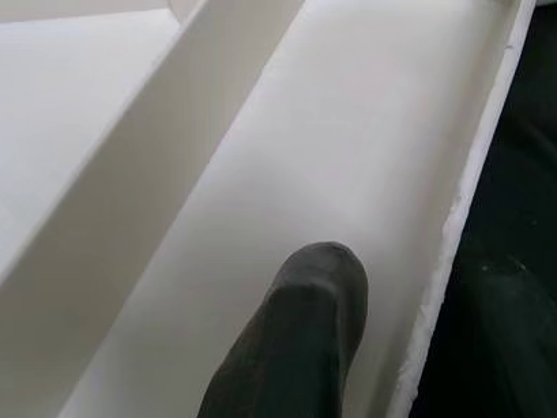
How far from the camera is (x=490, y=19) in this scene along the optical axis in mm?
162

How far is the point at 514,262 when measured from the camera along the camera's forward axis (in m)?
0.075

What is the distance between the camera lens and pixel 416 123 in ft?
0.502

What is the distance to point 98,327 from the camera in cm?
12.5

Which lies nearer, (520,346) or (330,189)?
(520,346)

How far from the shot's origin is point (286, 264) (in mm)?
107

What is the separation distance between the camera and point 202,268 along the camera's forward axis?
0.140m

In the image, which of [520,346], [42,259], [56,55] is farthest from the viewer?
[56,55]

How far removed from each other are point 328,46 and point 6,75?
0.121 m

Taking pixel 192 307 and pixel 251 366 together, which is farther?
pixel 192 307

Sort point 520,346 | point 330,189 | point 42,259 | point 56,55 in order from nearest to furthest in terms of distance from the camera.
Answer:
1. point 520,346
2. point 42,259
3. point 330,189
4. point 56,55

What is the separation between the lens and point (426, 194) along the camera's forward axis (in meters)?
0.135

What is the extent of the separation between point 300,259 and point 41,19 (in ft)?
0.545

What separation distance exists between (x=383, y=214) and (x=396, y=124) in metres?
0.031

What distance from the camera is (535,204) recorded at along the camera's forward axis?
0.134 metres

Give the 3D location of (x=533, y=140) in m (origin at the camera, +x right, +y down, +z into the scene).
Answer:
(0.071, -0.019, 0.149)

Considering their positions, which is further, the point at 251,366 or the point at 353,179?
the point at 353,179

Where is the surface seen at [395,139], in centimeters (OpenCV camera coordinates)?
(3.2, -1.9, 15.2)

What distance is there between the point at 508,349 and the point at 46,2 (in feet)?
0.687

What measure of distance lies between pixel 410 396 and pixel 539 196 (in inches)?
3.50

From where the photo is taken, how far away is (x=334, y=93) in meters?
0.169

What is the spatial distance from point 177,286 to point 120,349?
0.019m

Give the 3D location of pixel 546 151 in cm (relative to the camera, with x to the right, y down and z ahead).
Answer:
(7.3, -1.6, 14.5)
